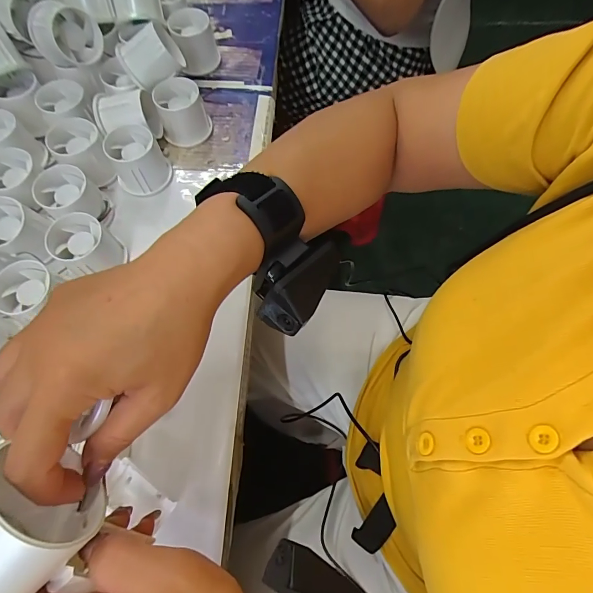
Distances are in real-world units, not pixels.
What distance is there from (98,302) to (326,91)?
67.9cm

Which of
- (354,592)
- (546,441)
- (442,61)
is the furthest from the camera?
(442,61)

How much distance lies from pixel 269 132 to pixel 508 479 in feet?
1.378

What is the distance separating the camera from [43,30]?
0.372 meters

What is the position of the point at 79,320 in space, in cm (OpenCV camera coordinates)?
(-9.8, 1.1, 16.8)

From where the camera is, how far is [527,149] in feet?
0.684

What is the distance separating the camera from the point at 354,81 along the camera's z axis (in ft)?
2.299

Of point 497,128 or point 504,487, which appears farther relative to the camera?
point 497,128

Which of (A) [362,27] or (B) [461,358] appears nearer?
(B) [461,358]

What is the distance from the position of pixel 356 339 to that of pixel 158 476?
0.284m

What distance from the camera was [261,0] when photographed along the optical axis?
54.5 cm

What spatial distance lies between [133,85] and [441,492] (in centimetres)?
46.7

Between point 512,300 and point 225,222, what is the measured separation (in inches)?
5.97

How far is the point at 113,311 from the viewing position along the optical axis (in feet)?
0.552

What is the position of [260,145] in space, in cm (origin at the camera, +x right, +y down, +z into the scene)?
(-4.2, -18.0, 44.2)

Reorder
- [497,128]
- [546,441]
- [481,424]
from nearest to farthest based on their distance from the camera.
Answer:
[546,441] → [481,424] → [497,128]

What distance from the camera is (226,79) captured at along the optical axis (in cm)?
48.1

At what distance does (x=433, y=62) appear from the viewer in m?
0.702

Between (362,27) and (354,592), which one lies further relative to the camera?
(362,27)

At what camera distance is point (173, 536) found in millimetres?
281

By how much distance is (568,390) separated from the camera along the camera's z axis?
0.165 meters

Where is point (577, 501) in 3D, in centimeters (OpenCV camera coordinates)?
(11.6, 8.4, 15.3)

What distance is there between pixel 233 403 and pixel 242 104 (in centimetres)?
35.8
